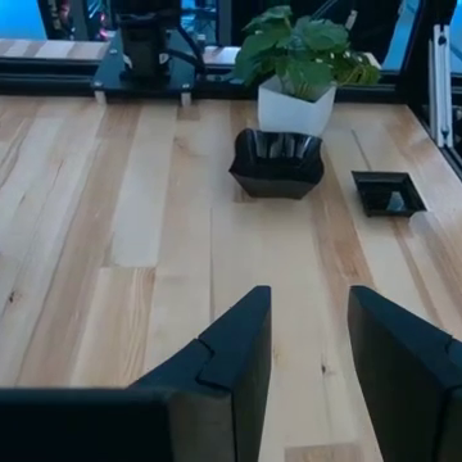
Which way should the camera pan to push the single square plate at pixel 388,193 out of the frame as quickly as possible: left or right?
left

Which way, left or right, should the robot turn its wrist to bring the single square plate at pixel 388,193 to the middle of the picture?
right

